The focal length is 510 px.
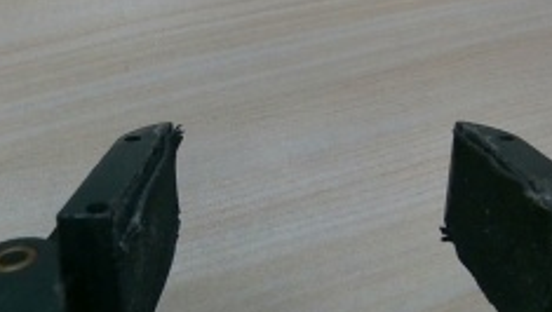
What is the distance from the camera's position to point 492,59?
0.619 ft

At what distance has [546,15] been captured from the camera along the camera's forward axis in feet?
0.664

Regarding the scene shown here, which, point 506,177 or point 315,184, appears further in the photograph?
point 315,184

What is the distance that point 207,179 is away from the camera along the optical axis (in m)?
0.154

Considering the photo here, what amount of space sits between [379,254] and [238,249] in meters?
0.041

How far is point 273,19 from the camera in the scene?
183mm

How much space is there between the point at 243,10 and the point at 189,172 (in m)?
0.066

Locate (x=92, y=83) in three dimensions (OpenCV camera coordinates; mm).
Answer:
(-59, -24, 163)

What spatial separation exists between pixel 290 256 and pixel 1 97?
0.101 metres

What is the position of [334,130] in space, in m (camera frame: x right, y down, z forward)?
(0.019, -0.009, 0.167)

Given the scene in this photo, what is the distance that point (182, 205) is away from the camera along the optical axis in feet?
0.492

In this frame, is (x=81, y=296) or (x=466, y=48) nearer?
(x=81, y=296)

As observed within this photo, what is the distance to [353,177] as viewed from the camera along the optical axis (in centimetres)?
16.1

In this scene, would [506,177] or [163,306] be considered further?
[163,306]

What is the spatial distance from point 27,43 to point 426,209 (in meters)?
0.140

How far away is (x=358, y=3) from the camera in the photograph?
0.629ft

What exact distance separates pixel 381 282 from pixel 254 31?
0.094 m

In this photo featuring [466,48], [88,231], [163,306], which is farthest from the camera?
[466,48]

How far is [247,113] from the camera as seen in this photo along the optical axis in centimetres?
16.5

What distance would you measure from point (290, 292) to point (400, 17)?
11.1cm

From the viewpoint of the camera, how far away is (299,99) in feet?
0.558

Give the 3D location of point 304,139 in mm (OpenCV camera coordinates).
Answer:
(9, -5, 164)

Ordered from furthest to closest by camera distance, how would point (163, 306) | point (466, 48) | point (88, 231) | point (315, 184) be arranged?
point (466, 48) > point (315, 184) > point (163, 306) > point (88, 231)
